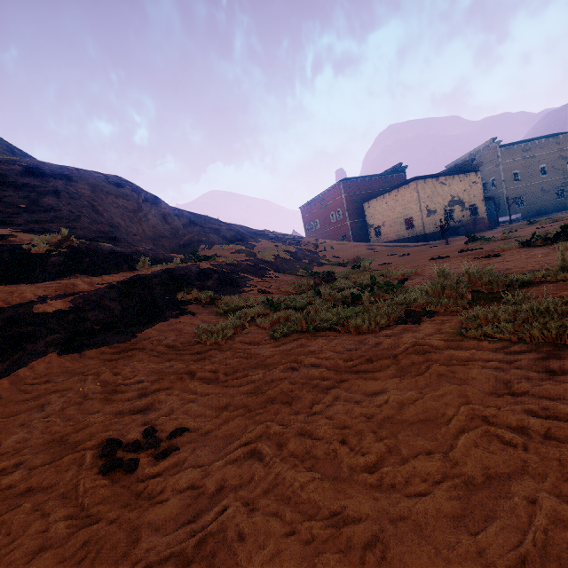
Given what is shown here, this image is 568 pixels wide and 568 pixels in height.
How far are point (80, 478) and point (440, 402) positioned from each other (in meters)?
2.54

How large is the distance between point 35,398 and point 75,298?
294 centimetres

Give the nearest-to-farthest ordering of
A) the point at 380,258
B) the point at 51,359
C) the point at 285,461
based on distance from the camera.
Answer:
the point at 285,461, the point at 51,359, the point at 380,258

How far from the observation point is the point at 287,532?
1282 millimetres

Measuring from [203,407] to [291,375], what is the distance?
0.92 metres

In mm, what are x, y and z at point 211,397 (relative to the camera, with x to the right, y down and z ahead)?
(-727, 1138, 2855)

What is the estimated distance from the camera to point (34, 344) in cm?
451

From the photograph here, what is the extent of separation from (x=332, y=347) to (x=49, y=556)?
112 inches

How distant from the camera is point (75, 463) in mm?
2117

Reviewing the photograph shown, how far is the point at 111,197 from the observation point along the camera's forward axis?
17.8 m

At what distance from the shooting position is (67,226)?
11852 mm

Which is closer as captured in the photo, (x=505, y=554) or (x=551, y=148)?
(x=505, y=554)

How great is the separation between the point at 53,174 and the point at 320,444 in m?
20.4

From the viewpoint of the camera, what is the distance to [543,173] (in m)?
44.6

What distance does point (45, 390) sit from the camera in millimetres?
3594

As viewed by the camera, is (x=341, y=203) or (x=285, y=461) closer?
(x=285, y=461)

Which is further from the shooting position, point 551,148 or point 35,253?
point 551,148

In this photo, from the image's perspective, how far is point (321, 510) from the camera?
4.47ft

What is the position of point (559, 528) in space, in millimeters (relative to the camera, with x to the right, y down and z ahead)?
(1038, 921, 1069)

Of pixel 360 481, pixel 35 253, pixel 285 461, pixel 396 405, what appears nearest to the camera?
pixel 360 481

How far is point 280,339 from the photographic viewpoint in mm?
4445

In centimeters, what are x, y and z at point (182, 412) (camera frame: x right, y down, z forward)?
(-94, 119, 264)

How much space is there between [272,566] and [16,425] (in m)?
3.13
